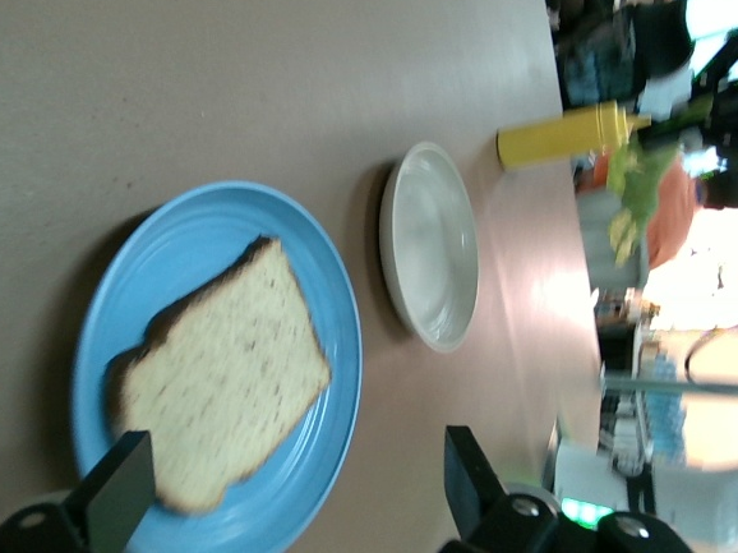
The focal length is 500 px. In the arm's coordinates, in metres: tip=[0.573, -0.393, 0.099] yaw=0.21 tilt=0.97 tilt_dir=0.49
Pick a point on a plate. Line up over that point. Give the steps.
Plate: at (178, 248)
Spot straight below the gripper: (136, 413)
Error right in the picture ≈ 0.026 m
Error up in the picture ≈ 0.077 m
Picture right, in the arm's axes = (cos(yaw), sin(yaw)) = (cos(0.21), sin(0.21)) = (0.978, 0.208)
Picture up, in the arm's axes = (-sin(yaw), cos(yaw)) = (-0.208, 0.978)
Move = error right · picture right + error up · picture up = 0.026 · (0.978, 0.208) + 0.077 · (-0.208, 0.978) = (0.009, 0.081) m
Target = tip + move = (0.573, -0.393) + (0.009, 0.081) = (0.582, -0.312) m
Length of the move = √(0.009² + 0.081²) = 0.081 m
Lined up already (within 0.02 m)? 0.081 ≥ 0.02, so no
